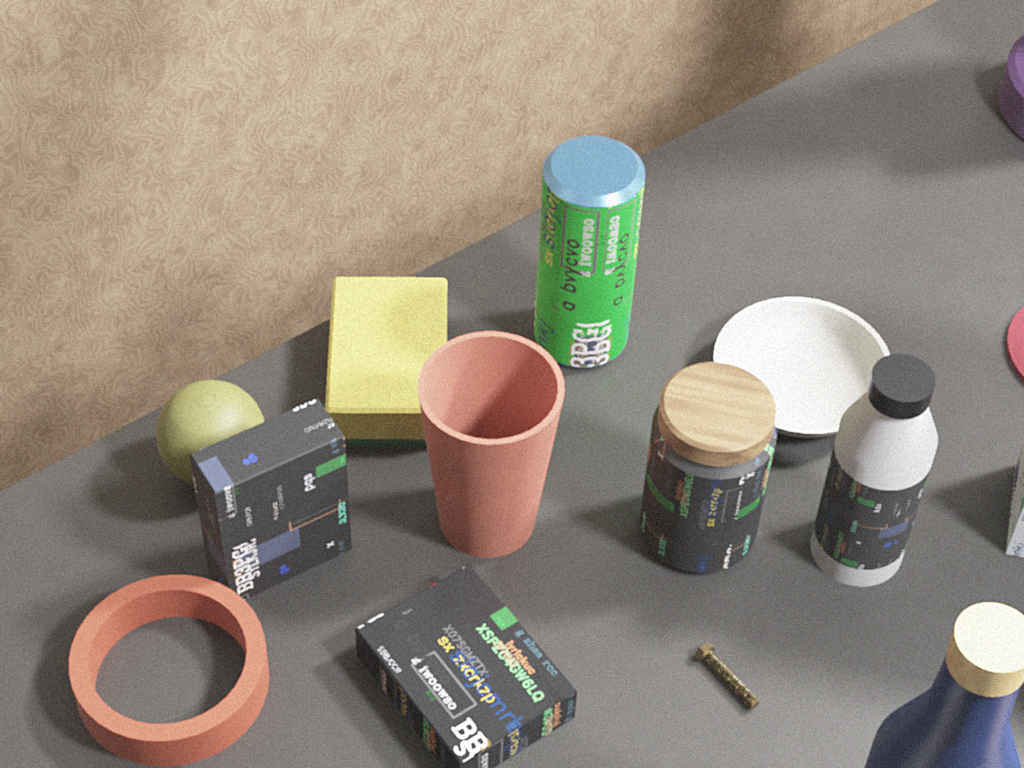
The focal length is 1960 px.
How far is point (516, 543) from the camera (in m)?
1.012
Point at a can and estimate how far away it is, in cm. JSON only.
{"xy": [587, 249], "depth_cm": 102.2}
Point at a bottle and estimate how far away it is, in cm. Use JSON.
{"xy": [877, 474], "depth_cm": 93.9}
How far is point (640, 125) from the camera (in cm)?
170.7
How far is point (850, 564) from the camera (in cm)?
99.7
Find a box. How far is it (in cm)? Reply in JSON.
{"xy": [465, 673], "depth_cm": 94.0}
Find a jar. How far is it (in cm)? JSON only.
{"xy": [708, 467], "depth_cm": 94.4}
